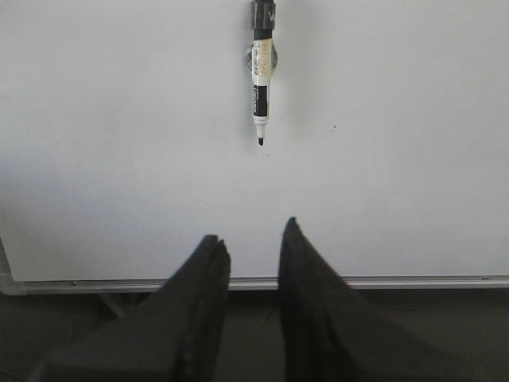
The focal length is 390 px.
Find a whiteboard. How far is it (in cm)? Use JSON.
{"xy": [131, 157], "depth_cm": 39.7}
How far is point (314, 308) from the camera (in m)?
0.081
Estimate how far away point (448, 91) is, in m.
0.379
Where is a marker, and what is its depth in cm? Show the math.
Location: (262, 20)
Edges: (251, 72), (271, 72)
Apparent size = 271 − 251 = 20 px
Real size ≈ 1.8 cm
Depth = focal length × real size / apparent size = 390 × 1.8 / 20 = 35.1 cm
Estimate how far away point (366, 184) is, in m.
0.418
